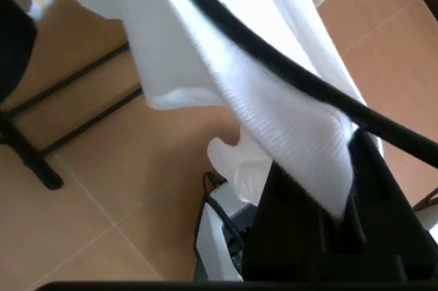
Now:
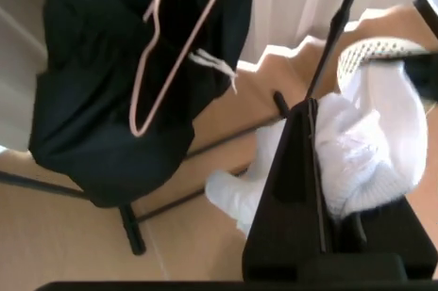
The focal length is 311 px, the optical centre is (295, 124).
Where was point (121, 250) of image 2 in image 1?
[30, 186]
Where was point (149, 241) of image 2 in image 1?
[64, 172]
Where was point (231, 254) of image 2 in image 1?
[164, 167]
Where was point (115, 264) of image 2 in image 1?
[30, 203]
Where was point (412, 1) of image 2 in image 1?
out of view
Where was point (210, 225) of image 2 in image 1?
[132, 143]
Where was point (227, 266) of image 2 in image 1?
[162, 179]
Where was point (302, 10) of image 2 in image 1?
out of view
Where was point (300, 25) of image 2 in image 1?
out of view
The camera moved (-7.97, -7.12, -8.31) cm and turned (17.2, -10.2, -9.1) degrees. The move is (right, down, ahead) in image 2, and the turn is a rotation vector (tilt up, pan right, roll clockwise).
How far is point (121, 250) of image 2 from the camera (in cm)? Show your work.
Match in image 1: (30, 186)
Lens distortion: small
Corrected for the turn = (30, 186) rotated by (-17.2, 10.2, 9.1) degrees = (84, 238)
Disparity in x = 84 − 121 = -37 px
Pixels from centre = 84 − 295 = -211 px
Depth = (focal length × move right − pixels from centre × move ahead) ÷ disparity = (311 × (-7.97) − (-211) × (-8.31)) ÷ (-37) = (-2478.67 − 1753.41) ÷ (-37) = -4232.08 ÷ (-37) = 114.4 cm
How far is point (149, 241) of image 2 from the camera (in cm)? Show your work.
Match in image 1: (64, 172)
Lens distortion: small
Corrected for the turn = (64, 172) rotated by (-17.2, 10.2, 9.1) degrees = (116, 230)
Disparity in x = 116 − 149 = -33 px
Pixels from centre = 116 − 295 = -179 px
Depth = (focal length × move right − pixels from centre × move ahead) ÷ disparity = (311 × (-7.97) − (-179) × (-8.31)) ÷ (-33) = (-2478.67 − 1487.49) ÷ (-33) = -3966.16 ÷ (-33) = 120.2 cm
